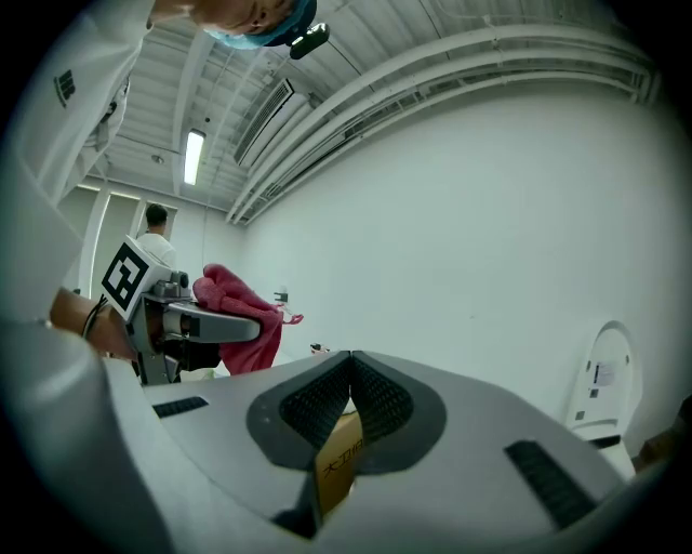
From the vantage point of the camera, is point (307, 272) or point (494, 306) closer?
point (494, 306)

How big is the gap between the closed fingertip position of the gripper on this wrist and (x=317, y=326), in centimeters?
139.9

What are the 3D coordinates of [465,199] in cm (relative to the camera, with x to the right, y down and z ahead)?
(67.1, -42.2, 77.1)

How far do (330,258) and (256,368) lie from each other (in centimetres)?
128.3

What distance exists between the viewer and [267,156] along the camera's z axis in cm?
157.7

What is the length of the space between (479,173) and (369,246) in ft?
2.824

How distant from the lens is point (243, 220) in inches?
130.37

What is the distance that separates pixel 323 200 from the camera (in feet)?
5.257

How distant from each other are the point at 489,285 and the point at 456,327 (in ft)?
0.898

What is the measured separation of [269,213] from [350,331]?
2402 mm

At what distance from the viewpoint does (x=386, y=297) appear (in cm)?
103.4

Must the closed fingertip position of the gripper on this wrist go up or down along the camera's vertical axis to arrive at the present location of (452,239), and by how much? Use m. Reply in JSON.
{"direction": "up", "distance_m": 0.240}

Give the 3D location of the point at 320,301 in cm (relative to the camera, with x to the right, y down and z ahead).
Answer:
(-24.7, 25.0, 142.5)

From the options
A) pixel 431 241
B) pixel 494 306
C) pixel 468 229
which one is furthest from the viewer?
pixel 431 241

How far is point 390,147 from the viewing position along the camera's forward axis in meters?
1.140

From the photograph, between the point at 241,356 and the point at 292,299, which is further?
the point at 292,299

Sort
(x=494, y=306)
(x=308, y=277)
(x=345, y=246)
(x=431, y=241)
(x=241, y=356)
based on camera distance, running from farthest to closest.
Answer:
(x=308, y=277)
(x=345, y=246)
(x=431, y=241)
(x=494, y=306)
(x=241, y=356)

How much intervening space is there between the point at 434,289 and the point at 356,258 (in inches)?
23.88

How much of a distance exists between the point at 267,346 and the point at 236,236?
13.460 ft

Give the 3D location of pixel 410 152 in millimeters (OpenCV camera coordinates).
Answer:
(467, -914, 1021)

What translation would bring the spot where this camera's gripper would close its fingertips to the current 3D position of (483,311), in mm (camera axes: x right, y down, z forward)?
(687, 137, 563)

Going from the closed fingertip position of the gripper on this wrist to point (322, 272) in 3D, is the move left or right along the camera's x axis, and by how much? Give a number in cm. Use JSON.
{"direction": "left", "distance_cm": 22.4}

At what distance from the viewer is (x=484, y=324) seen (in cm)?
65.6

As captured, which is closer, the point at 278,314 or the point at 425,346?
the point at 278,314

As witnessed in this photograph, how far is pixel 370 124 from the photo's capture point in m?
1.229

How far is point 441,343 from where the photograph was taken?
0.779 m

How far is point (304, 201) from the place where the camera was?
6.061ft
